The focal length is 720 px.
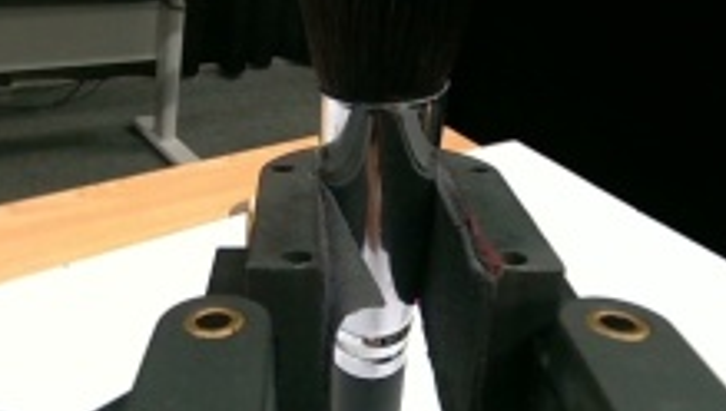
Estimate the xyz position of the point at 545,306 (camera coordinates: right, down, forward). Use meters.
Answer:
(0.019, 0.011, 0.078)

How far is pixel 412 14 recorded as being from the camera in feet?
0.260

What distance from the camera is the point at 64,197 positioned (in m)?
0.463

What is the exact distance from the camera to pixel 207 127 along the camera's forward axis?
2052mm

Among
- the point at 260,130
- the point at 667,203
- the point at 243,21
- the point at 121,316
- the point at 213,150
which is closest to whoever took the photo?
the point at 121,316

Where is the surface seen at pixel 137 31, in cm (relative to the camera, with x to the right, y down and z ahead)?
(-55.7, -43.0, 172.0)

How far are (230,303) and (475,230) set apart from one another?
0.029 m

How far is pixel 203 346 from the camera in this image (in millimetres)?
67

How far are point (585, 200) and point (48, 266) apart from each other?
0.383m

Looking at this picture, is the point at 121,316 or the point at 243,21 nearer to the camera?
the point at 121,316

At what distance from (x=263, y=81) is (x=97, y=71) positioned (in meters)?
0.551

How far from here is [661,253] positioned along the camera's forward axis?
1.683ft

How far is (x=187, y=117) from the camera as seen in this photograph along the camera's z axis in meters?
2.082

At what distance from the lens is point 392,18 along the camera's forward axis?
79 millimetres

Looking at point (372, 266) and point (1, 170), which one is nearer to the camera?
point (372, 266)

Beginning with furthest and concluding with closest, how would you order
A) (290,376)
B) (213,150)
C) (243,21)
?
1. (243,21)
2. (213,150)
3. (290,376)

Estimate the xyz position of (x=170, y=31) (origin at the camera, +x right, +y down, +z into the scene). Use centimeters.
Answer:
(-47.0, -42.5, 170.7)

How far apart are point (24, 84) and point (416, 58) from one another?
2.262m

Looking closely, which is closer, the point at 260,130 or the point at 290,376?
the point at 290,376

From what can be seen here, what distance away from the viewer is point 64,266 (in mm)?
377

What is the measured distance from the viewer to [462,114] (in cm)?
161.7

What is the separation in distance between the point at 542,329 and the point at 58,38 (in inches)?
68.55

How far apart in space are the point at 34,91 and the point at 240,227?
6.198ft
